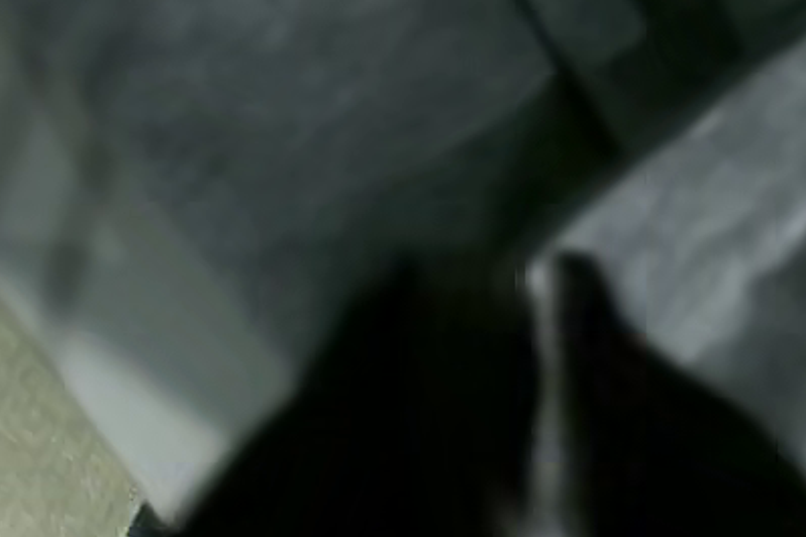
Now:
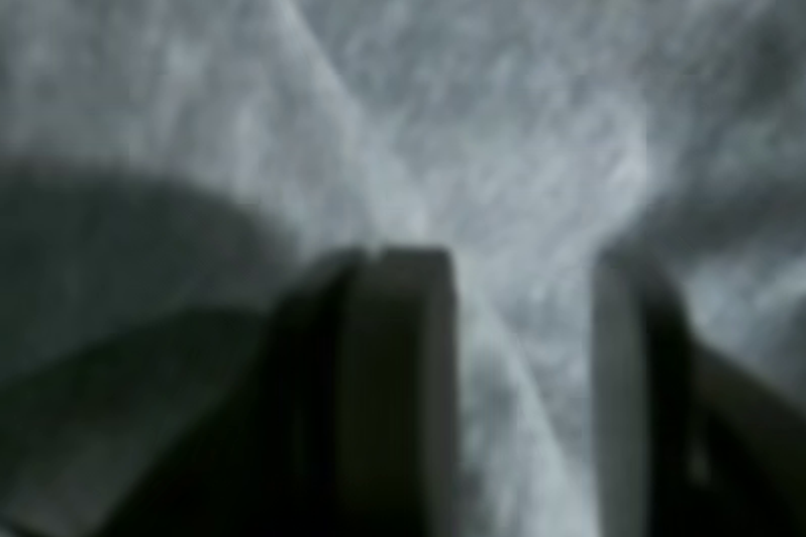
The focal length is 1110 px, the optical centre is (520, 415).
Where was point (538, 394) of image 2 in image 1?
out of view
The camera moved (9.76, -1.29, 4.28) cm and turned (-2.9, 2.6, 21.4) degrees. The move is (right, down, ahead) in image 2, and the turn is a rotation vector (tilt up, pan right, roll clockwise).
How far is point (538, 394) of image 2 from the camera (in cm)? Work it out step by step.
Match in image 1: out of view, so can't triangulate
Depth by eye: about 15.7 cm
